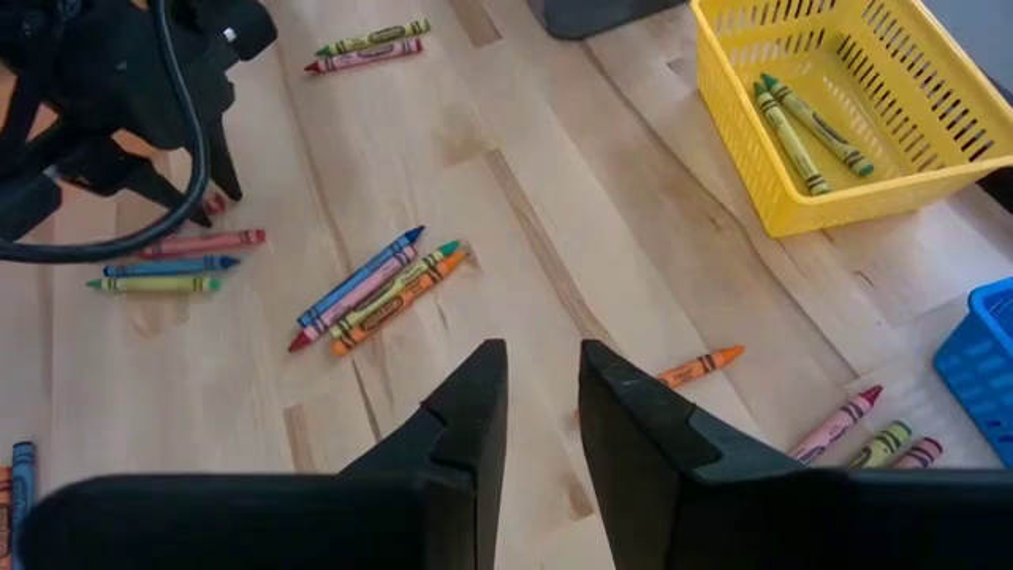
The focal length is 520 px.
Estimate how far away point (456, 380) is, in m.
0.08
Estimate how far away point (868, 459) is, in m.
0.23
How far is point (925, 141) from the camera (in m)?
0.28
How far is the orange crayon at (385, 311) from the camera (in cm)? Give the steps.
Physical span ≈ 9.1 cm
Edges: (334, 352), (463, 252)
Span in pixels = √((463 − 334)² + (352 − 252)²) = 163 px
Depth = focal length × physical span / span in pixels = 520 × 9.1 / 163 = 29.0 cm
